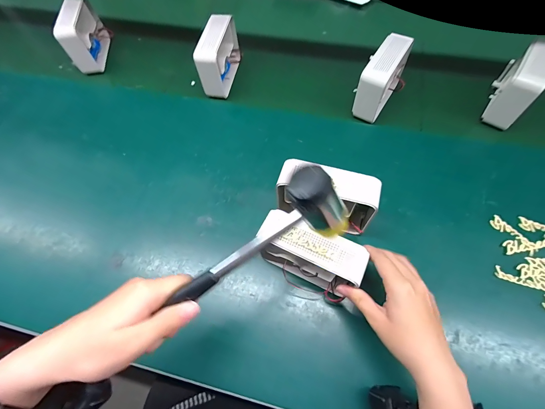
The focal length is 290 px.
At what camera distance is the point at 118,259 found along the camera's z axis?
419mm

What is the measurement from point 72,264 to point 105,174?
0.508 feet

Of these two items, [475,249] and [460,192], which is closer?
[475,249]

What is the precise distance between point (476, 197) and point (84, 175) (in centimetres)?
63.2

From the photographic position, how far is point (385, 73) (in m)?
0.442

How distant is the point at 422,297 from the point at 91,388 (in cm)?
31.6

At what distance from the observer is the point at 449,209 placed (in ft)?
1.375

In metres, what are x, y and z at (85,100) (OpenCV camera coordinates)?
(-0.376, -0.209, 0.574)

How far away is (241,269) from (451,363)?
25.8 centimetres

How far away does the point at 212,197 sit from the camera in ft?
1.492

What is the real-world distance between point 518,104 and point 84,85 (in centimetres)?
80.1

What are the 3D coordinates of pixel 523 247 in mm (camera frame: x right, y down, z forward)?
(343, 59, 390)

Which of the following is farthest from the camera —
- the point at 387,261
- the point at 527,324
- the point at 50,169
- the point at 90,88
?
the point at 90,88

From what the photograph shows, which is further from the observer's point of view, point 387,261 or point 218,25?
point 218,25

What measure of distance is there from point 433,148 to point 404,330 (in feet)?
1.082

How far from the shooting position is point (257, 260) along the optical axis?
0.408 m

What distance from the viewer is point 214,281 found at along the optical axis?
244 millimetres

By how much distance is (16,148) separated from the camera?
517mm

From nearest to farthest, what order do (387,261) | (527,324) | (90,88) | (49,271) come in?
(387,261) < (527,324) < (49,271) < (90,88)

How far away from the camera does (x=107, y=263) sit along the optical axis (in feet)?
1.364

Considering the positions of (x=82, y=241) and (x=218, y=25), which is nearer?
(x=82, y=241)

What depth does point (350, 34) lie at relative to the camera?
744 mm

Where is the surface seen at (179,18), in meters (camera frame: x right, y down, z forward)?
(-0.309, -0.618, 0.950)
